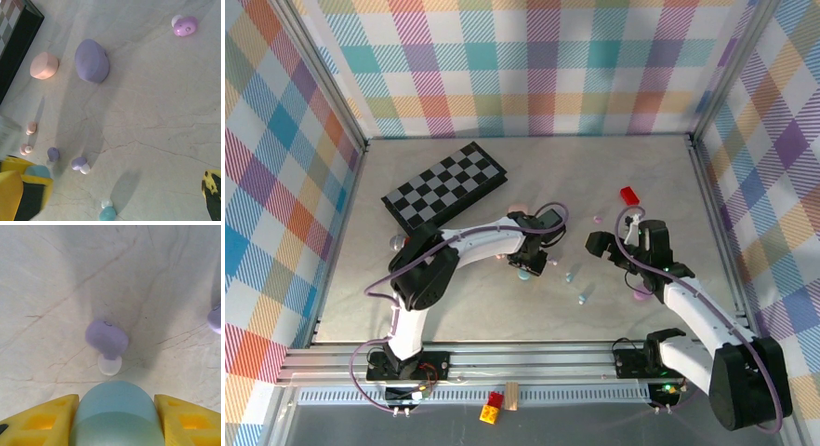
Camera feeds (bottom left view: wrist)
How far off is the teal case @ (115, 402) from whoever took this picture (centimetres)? 6.8
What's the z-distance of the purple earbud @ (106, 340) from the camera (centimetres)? 8.6
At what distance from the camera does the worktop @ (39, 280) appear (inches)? 3.6
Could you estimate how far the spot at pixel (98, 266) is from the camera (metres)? 0.087
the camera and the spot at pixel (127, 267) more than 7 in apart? No.
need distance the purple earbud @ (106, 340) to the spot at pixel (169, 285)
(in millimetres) 41
